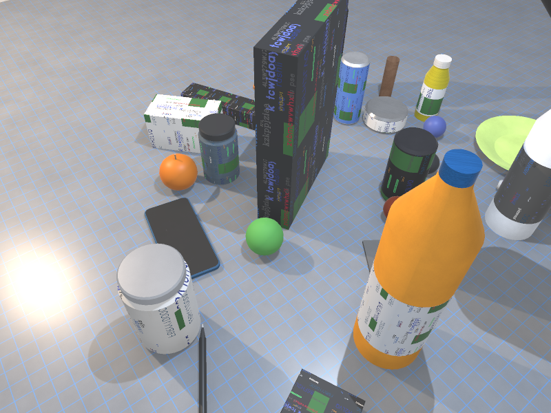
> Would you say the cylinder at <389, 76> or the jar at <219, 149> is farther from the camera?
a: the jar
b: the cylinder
b: the cylinder
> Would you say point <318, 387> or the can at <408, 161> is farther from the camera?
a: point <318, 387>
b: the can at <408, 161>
b: the can at <408, 161>
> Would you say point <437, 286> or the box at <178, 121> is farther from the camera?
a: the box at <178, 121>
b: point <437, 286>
a: the box at <178, 121>
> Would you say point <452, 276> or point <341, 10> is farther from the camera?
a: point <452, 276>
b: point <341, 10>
b: point <341, 10>
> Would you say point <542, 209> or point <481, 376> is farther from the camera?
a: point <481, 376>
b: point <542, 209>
b: point <542, 209>
